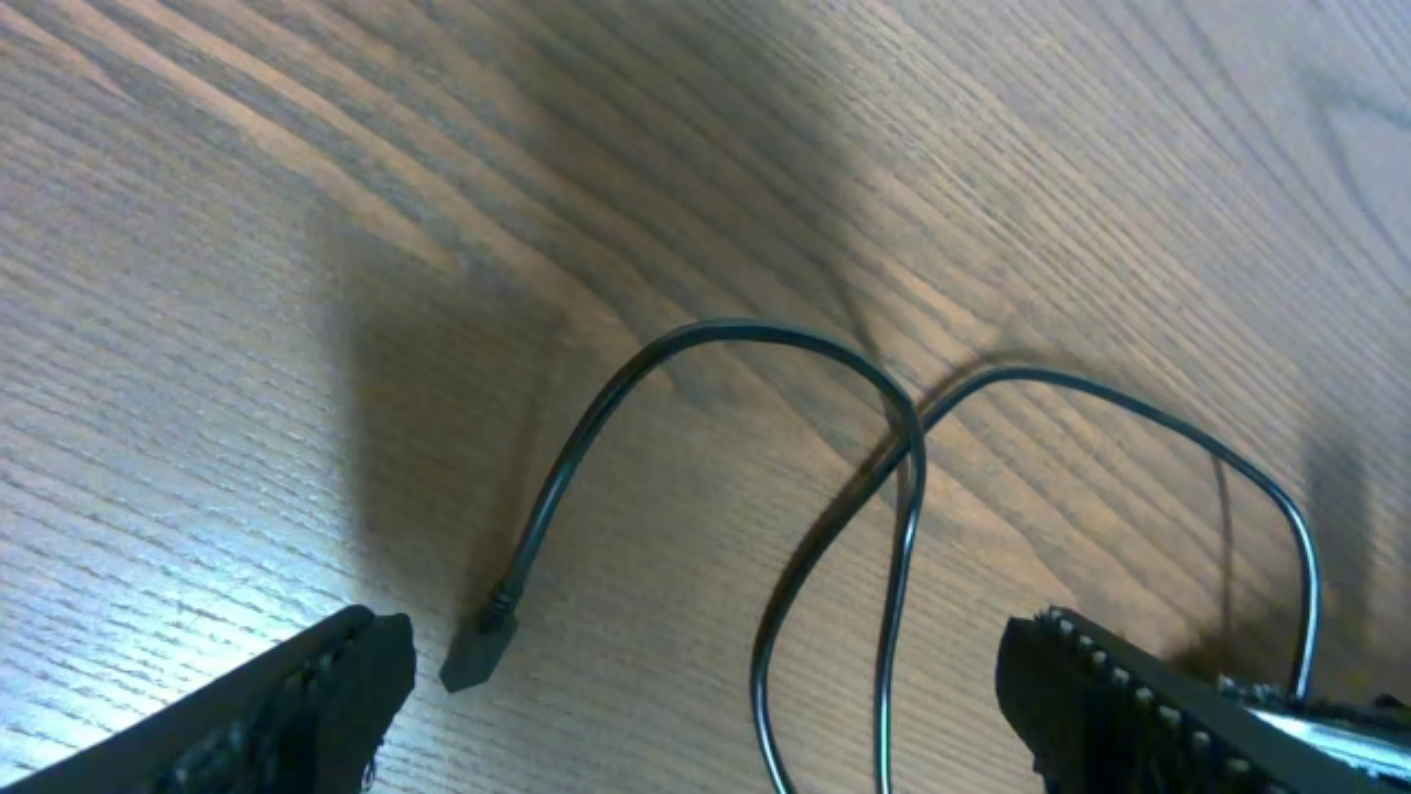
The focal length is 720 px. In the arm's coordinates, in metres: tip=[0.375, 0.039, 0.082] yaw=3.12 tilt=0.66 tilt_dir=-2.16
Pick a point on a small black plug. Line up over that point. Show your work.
Small black plug: pixel (481, 638)
Going straight down, the gripper lands at: (564, 558)
Gap right in the image: about -0.019 m
Gap up in the image: about -0.018 m
Image right, in the arm's axes = (cos(yaw), sin(yaw)) = (cos(3.12), sin(3.12)) = (-1.000, 0.022)
Image up, in the arm's axes = (-sin(yaw), cos(yaw)) = (-0.022, -1.000)
Move = gap right * image right + gap up * image up = -0.019 * (-1.000, 0.022) + (-0.018) * (-0.022, -1.000) = (0.019, 0.018) m
Goal = tip + move = (0.375, 0.039) + (0.019, 0.018) = (0.394, 0.057) m
Distance to move = sqrt(0.019^2 + 0.018^2) = 0.026 m
Lined up before the move (within 0.02 m)? 0.026 >= 0.02, so no
